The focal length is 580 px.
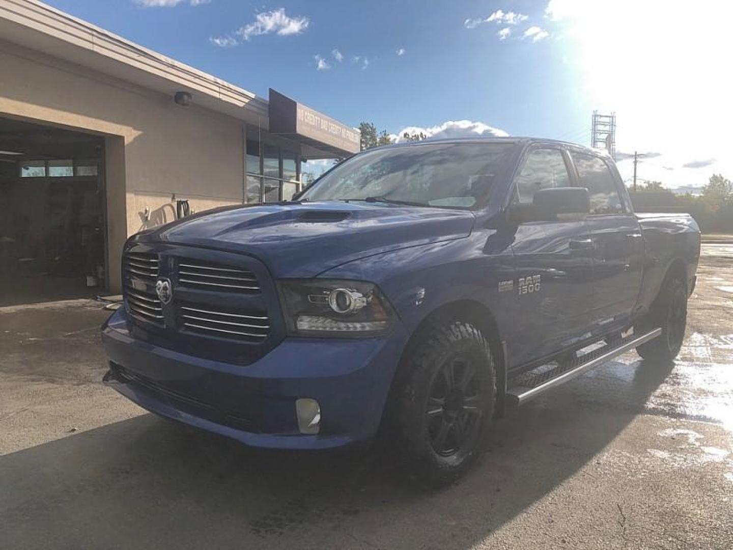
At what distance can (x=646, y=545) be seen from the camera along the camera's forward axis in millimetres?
2686

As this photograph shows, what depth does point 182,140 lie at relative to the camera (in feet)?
38.0

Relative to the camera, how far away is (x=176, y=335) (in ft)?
9.75

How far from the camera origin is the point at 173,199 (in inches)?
449

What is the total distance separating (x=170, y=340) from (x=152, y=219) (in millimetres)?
8489

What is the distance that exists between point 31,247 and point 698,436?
14.6 meters

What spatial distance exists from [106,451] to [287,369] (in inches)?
71.9

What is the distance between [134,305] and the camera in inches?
133

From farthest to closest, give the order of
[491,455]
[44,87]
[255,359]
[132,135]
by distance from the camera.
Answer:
[132,135] → [44,87] → [491,455] → [255,359]

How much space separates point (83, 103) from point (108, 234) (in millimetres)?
2330

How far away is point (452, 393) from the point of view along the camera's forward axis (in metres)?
3.13

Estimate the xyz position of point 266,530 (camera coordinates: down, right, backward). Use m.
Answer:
(1.21, -0.47, -2.74)

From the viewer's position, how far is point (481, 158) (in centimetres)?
396

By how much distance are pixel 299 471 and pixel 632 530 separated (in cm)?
178

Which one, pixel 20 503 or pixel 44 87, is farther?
pixel 44 87

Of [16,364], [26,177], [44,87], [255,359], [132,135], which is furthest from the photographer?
[26,177]

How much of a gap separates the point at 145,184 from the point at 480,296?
353 inches

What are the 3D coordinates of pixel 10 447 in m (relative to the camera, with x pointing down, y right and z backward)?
(1.10, -2.26, -3.68)

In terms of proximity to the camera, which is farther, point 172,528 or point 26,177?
point 26,177

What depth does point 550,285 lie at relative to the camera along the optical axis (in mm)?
3793

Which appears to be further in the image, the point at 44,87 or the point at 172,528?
the point at 44,87

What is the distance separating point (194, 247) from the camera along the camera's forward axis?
9.48 feet

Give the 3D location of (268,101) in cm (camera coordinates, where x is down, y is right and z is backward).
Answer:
(-381, -215, -1277)
